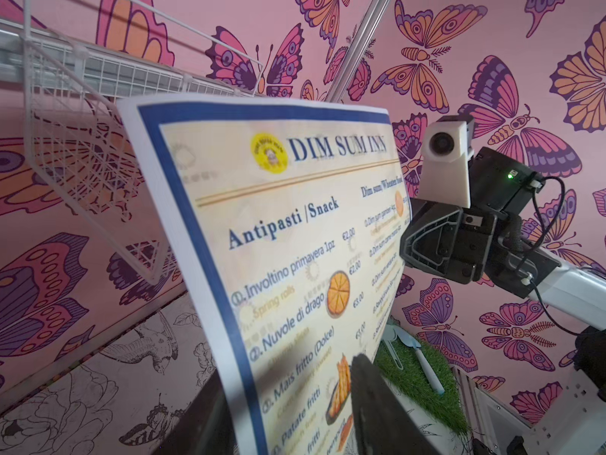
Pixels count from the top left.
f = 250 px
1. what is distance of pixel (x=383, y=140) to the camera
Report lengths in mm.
around 185 mm
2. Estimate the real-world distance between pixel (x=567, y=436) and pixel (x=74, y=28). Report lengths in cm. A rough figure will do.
around 80 cm
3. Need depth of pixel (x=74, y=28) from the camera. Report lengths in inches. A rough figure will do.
around 8 in
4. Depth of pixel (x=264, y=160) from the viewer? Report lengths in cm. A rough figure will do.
around 8 cm
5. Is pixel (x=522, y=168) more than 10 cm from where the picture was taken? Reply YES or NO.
YES
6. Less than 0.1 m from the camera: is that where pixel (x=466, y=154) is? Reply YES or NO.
NO
